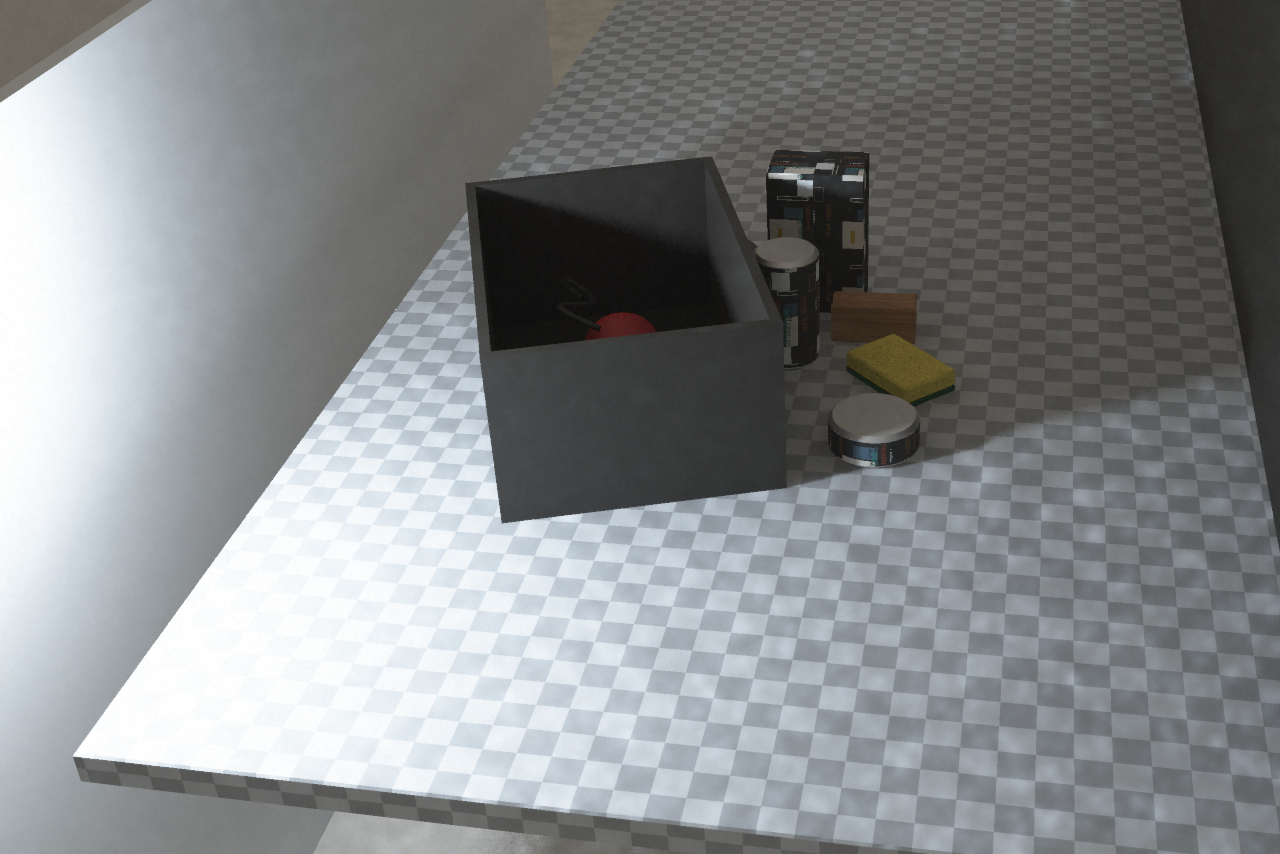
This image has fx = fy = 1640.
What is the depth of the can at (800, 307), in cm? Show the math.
Real span ≈ 13.0 cm
Edge pixels: (782, 237), (814, 361)
Span in pixels = sqrt((814 - 782)^2 + (361 - 237)^2) = 128 px
Depth = focal length * real span / span in pixels = 1640 * 13.0 / 128 = 166.6 cm
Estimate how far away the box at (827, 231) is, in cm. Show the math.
Real span ≈ 10.6 cm
Edge pixels: (767, 231), (868, 231)
Span in pixels = 868 - 767 = 101 px
Depth = focal length * real span / span in pixels = 1640 * 10.6 / 101 = 172.1 cm
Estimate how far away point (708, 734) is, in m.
1.220
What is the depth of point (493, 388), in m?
1.399
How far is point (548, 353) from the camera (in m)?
1.388
